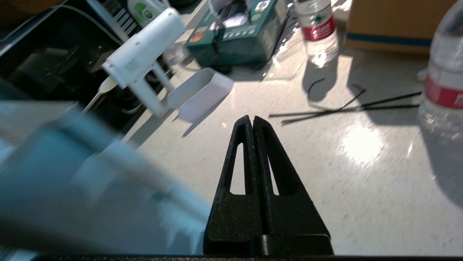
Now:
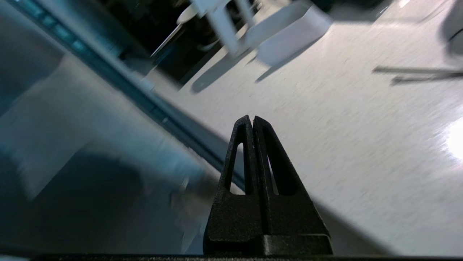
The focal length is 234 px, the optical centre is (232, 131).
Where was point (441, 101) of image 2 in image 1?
[311, 133]
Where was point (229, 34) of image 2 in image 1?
[151, 98]
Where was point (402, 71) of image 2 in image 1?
[286, 115]
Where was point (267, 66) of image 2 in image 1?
[189, 123]
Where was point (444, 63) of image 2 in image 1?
[309, 107]
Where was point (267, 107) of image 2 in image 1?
[196, 157]
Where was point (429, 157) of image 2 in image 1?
[312, 174]
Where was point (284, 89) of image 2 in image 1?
[207, 140]
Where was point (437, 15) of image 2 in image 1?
[298, 74]
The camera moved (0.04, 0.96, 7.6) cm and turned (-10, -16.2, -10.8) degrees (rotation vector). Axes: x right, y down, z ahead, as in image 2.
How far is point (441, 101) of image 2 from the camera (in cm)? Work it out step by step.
Match in image 1: (311, 133)
Lens distortion: small
With the camera's turn undone = (311, 133) rotated by (10, 16.2, 10.8) degrees = (398, 113)
Parallax in x = 398 - 441 = -43 px
Pixels from centre = 398 - 232 = 166 px
Depth = (focal length * move right - pixels from centre * move ahead) / parallax = (234 * 0.04 - 166 * 7.6) / (-43) = (9.36 - 1261.6) / (-43) = -1252.24 / (-43) = 29.1 cm
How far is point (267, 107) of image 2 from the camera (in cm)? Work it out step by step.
Match in image 1: (196, 157)
Lens distortion: small
With the camera's turn undone = (196, 157) rotated by (10, 16.2, 10.8) degrees = (262, 115)
Parallax in y = 115 - 107 = 8 px, too small to triangulate
Depth by eye ~ 41.4 cm
